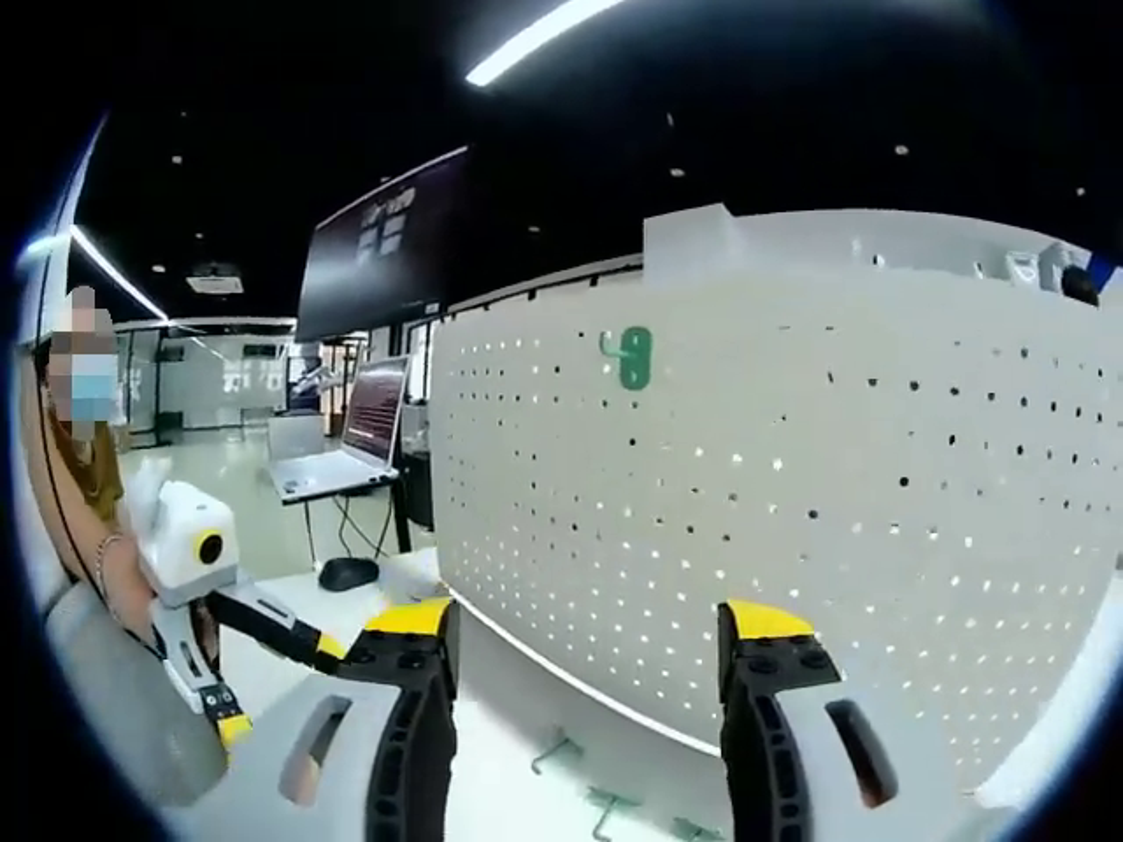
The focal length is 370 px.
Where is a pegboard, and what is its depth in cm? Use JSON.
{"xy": [879, 455], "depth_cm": 15.2}
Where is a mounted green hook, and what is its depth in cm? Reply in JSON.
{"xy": [637, 342], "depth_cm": 25.2}
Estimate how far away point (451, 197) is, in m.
0.55
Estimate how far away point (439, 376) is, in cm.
44.6
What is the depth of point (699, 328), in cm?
22.0
